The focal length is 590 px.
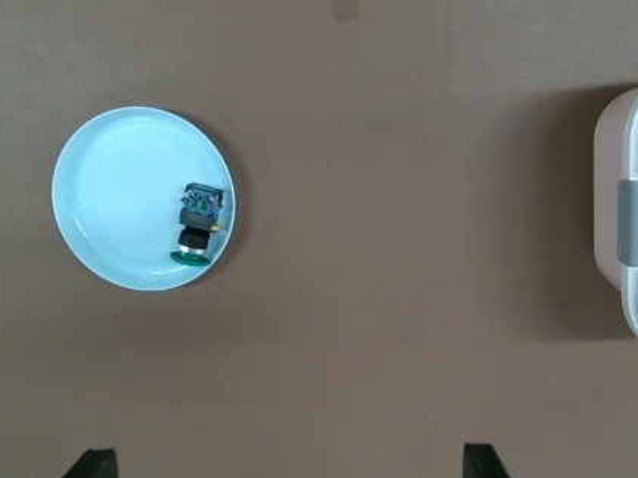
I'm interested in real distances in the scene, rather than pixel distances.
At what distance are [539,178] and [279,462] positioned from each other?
412 mm

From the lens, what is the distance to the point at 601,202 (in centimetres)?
52.1

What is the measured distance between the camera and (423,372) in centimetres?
61.5

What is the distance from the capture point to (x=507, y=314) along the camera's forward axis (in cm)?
59.5

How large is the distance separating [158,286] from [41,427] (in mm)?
233

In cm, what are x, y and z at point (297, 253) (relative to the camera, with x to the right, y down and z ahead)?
(-2.2, 1.4, 59.8)

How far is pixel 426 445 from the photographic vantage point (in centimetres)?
63.2

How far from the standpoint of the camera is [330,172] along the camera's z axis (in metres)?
0.578

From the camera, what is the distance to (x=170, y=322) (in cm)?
62.3

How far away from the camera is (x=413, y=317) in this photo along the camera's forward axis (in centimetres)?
60.3

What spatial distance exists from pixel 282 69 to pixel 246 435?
39.1 centimetres

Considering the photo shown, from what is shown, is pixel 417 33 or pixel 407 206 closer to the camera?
pixel 417 33

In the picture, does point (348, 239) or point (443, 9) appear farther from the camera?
point (348, 239)

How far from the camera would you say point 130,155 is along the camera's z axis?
587 millimetres

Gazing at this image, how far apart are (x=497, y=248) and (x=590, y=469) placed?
0.271 meters

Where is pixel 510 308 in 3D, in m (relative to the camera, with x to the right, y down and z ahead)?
(0.197, 0.072, 0.594)

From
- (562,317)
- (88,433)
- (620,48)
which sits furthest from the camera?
(88,433)

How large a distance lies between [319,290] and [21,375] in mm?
346

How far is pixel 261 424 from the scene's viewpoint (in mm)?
641

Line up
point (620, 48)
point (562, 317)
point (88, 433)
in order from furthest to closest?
1. point (88, 433)
2. point (562, 317)
3. point (620, 48)

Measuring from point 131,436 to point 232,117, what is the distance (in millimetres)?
371

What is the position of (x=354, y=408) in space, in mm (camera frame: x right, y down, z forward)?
(38, 183, 629)

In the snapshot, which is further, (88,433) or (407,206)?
(88,433)
